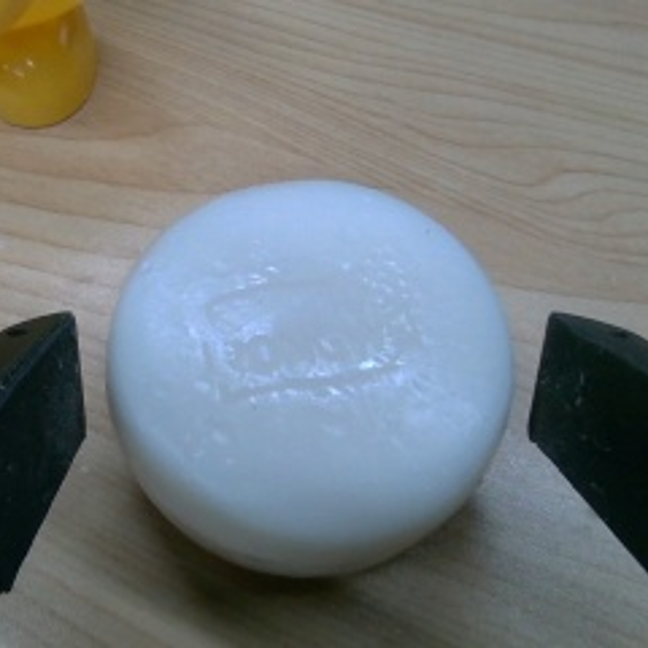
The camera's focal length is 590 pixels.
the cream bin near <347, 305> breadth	not in view
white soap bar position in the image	<309, 371>
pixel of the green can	not in frame
